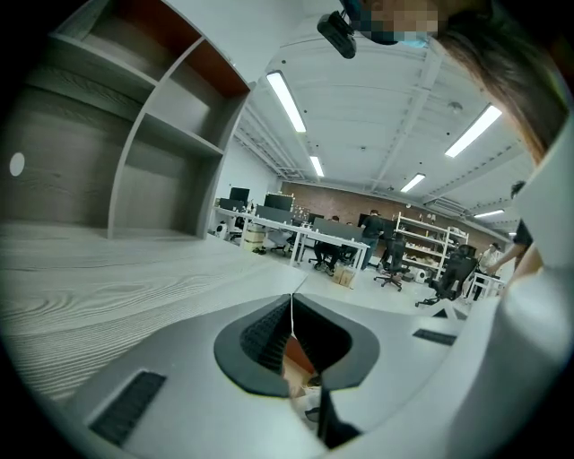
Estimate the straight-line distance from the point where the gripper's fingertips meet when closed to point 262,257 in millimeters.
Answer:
268

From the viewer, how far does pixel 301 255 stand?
2936 mm

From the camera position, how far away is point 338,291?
191.5cm

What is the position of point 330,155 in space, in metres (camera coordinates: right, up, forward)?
(1.188, 2.042, 3.419)

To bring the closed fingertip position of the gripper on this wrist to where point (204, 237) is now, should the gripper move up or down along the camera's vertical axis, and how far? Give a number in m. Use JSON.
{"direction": "up", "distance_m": 0.027}

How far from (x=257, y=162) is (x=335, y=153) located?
249.7 cm

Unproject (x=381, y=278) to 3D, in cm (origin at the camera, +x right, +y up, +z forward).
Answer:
(219.8, -117.1, 270.4)

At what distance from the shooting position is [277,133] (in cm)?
292.4

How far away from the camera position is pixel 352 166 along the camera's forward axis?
11.835 feet

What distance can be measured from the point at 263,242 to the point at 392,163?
3858 millimetres

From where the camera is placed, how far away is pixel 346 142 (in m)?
2.673

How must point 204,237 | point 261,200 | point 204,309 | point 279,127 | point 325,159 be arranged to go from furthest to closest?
point 261,200 > point 325,159 > point 279,127 > point 204,237 > point 204,309

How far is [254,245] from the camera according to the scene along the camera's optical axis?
2.948m

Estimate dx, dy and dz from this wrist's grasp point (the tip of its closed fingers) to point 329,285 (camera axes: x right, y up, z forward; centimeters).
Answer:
(68.2, -89.1, 198.1)

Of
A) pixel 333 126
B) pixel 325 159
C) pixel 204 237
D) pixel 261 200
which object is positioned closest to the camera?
pixel 204 237

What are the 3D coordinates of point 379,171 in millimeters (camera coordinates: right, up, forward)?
(2699, 1676, 3362)

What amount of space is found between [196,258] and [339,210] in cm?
483.7

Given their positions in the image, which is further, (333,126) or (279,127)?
(279,127)

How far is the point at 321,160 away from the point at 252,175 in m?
2.237

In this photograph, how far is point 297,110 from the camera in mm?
1620

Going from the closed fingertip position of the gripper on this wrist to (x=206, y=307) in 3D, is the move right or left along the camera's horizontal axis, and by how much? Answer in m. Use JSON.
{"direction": "left", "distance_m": 0.098}

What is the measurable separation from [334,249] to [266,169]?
3.709m

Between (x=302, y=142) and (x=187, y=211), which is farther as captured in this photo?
(x=302, y=142)

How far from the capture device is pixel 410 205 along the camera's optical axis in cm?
363.5

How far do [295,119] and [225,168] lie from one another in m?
2.308

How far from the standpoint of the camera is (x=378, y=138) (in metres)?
2.147

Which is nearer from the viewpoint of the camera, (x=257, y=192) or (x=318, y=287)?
(x=318, y=287)
